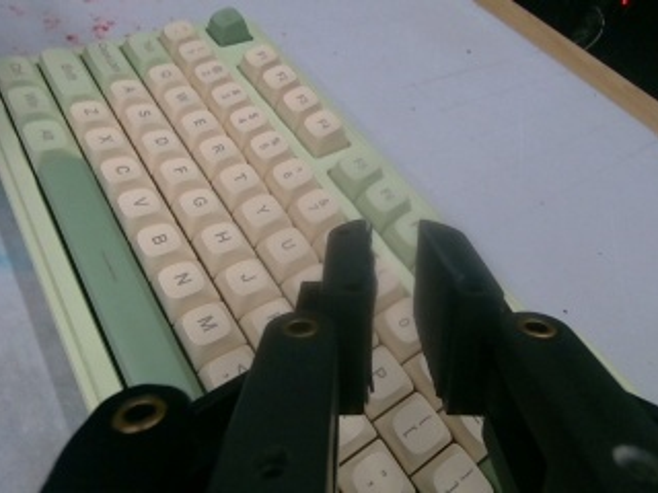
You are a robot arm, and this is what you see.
From where the picture was taken, the surface at column 54, row 261 is about 16 cm away.
The depth of the surface at column 568, row 298 is 21 cm.
The surface at column 496, row 358 lies at a distance from the surface at column 153, row 216 of about 13 cm.
